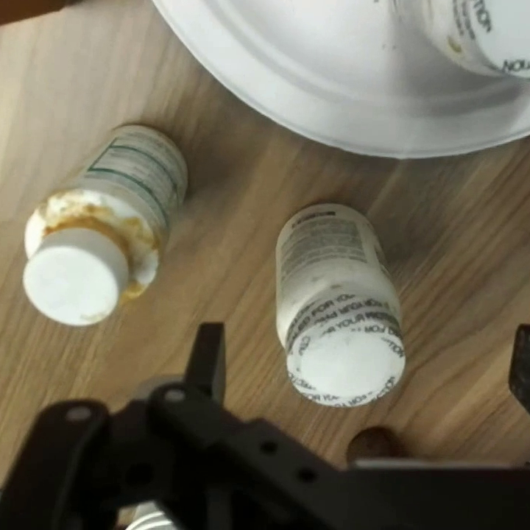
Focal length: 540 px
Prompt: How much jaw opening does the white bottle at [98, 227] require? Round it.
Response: roughly 0.04 m

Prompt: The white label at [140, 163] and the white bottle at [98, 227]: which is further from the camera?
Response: The farther one is the white label.

